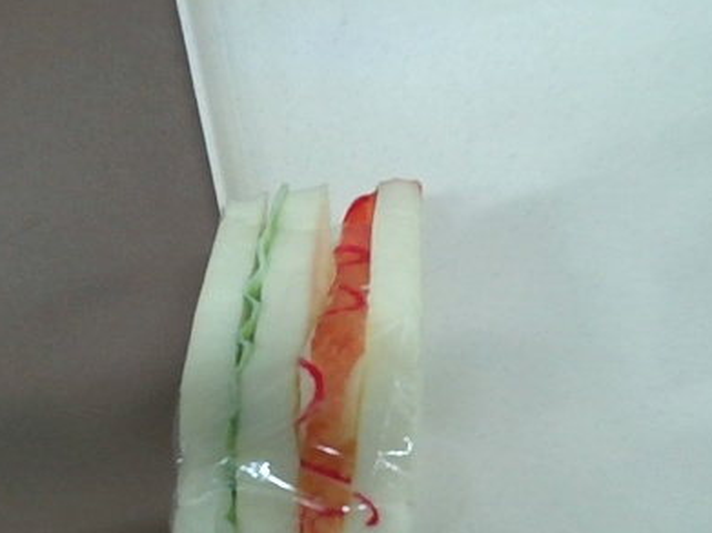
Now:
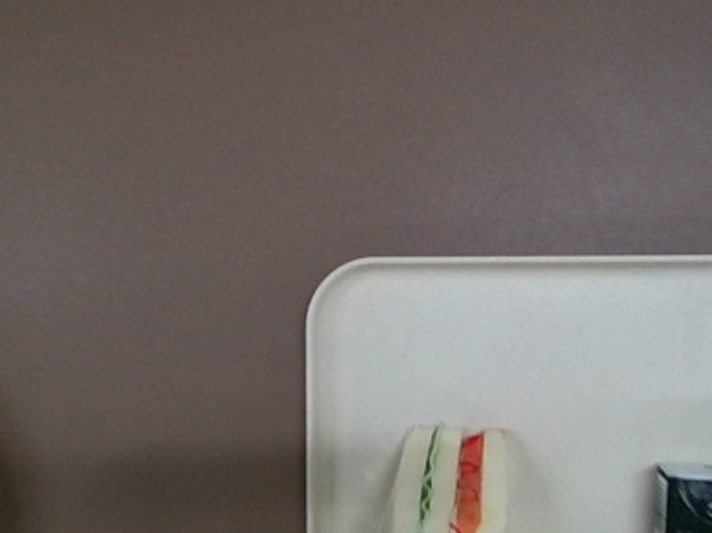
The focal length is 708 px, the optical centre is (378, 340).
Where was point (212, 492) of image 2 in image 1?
[86, 305]
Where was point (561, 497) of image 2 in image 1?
[620, 205]
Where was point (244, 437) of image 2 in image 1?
[117, 209]
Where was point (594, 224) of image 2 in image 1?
out of view
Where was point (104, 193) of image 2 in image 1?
out of view
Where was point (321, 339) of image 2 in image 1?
[204, 20]
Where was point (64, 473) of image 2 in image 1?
out of view
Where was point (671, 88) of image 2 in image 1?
out of view
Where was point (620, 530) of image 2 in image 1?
out of view
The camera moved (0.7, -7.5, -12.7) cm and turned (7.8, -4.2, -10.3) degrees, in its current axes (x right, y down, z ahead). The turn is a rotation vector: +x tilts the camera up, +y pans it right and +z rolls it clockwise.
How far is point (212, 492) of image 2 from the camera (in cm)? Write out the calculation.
Match in image 1: (86, 305)
Lens distortion: small
Without the rotation = (86, 305) rotated by (-7.8, 4.2, 10.3) degrees = (147, 355)
Parallax in y = 355 − 492 = -137 px
Pixels from centre = 355 − 340 = 15 px
Depth = (focal length × move down − pixels from centre × move ahead) ÷ parallax = (708 × (-7.5) − 15 × (-12.7)) ÷ (-137) = (-5310 − (-190.5)) ÷ (-137) = -5119.5 ÷ (-137) = 37.4 cm
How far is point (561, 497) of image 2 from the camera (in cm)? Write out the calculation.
Match in image 1: (620, 205)
Lens distortion: small
Without the rotation = (620, 205) rotated by (-7.8, 4.2, 10.3) degrees = (688, 351)
Parallax in y = 351 − 497 = -146 px
Pixels from centre = 351 − 340 = 11 px
Depth = (focal length × move down − pixels from centre × move ahead) ÷ parallax = (708 × (-7.5) − 11 × (-12.7)) ÷ (-146) = (-5310 − (-139.7)) ÷ (-146) = -5170.3 ÷ (-146) = 35.4 cm
